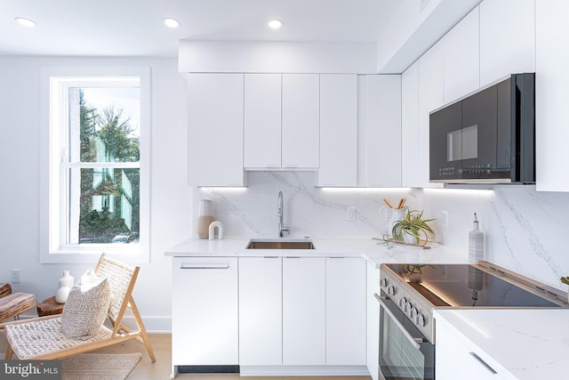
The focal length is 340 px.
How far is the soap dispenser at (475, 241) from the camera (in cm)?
200.6
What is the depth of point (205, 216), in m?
2.871
